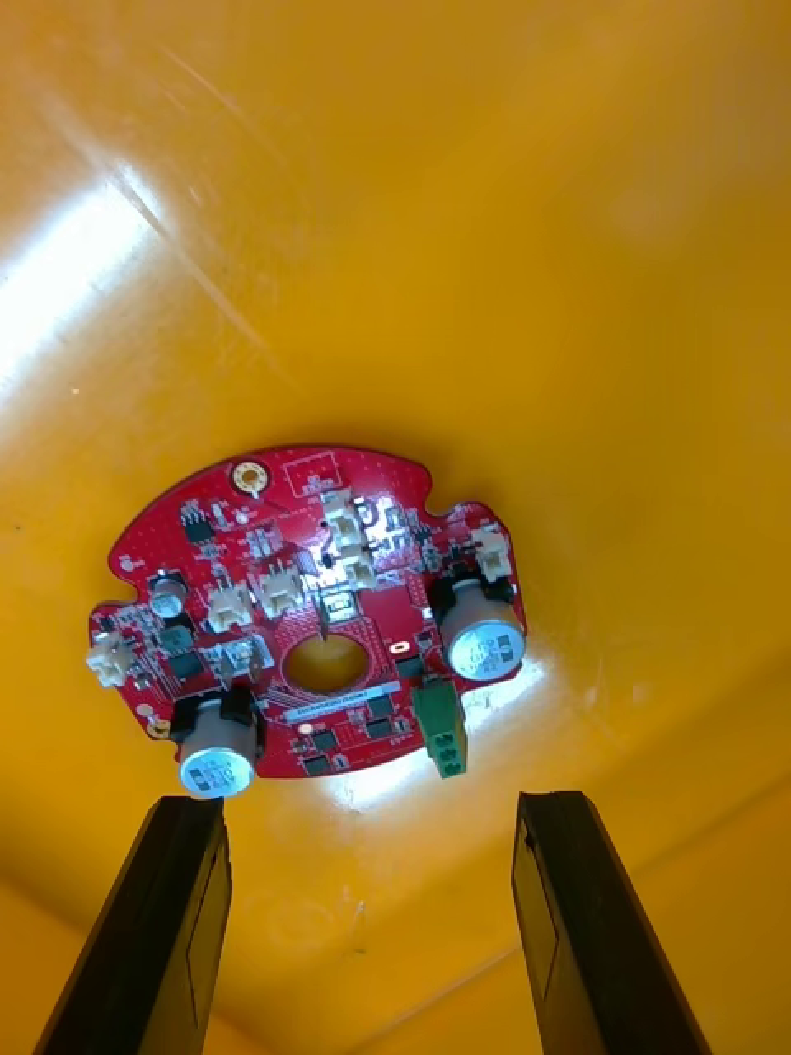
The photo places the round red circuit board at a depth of 5in.
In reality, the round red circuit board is 4in wide.
